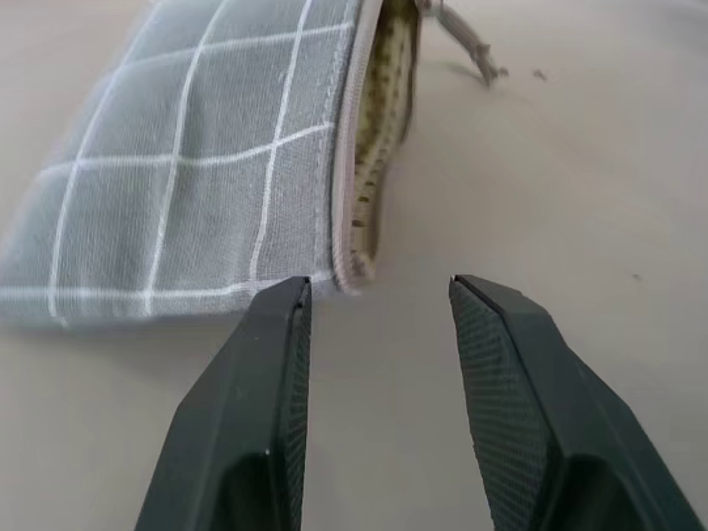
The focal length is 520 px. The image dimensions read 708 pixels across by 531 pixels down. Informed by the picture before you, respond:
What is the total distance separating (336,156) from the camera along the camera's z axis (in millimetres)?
135

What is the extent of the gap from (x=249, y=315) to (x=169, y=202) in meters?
0.08

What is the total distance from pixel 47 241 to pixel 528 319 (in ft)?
0.47

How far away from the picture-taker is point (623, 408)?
2.53 inches

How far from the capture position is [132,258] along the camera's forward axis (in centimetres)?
14.7

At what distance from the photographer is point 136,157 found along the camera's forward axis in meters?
0.16

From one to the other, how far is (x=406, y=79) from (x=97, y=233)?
4.87 inches

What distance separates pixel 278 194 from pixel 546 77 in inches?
7.98

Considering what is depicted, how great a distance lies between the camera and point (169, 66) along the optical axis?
0.554 ft

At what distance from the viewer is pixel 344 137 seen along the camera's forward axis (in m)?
0.14

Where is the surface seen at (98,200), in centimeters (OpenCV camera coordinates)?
(-7.8, -2.0, 15.4)

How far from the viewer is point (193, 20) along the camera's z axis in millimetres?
180

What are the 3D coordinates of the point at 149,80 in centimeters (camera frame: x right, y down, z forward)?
(-6.8, -6.2, 16.9)

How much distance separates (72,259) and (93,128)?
0.05 m

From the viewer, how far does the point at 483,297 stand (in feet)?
0.29

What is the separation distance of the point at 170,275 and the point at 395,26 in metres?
0.12

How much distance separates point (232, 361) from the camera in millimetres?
69

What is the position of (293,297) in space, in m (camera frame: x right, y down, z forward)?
(-0.010, 0.005, 0.084)
